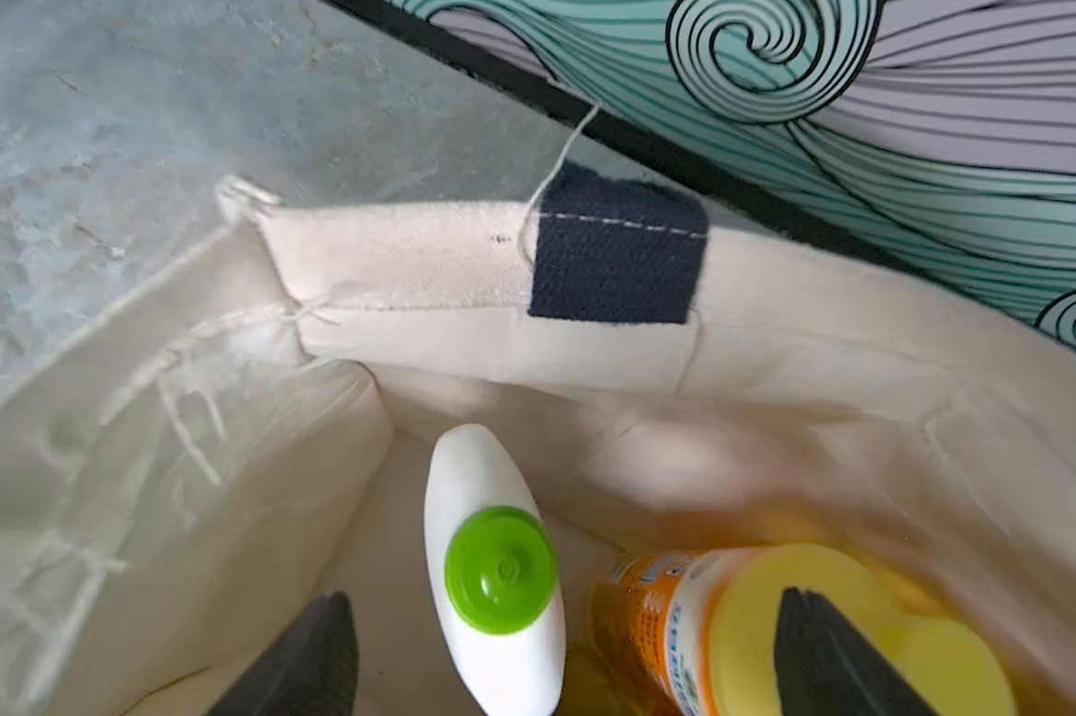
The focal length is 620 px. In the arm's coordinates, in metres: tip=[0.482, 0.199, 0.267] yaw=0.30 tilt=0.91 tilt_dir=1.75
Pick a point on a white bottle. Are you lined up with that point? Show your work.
White bottle: pixel (492, 550)
Going straight down, the gripper lands at: (511, 614)
Error right in the image ≈ -0.005 m
Error up in the image ≈ 0.014 m
Image right, in the arm's axes = (cos(yaw), sin(yaw)) = (cos(0.30), sin(0.30)) = (0.955, 0.296)
Image up, in the arm's axes = (-sin(yaw), cos(yaw)) = (-0.296, 0.955)
Move = error right × image right + error up × image up = -0.005 × (0.955, 0.296) + 0.014 × (-0.296, 0.955) = (-0.009, 0.012) m
Target = tip + move = (0.482, 0.199) + (-0.009, 0.012) = (0.473, 0.211) m
Length of the move = √((-0.009)² + 0.012²) = 0.015 m
Lined up (within 0.02 m)? 0.015 < 0.02, so yes
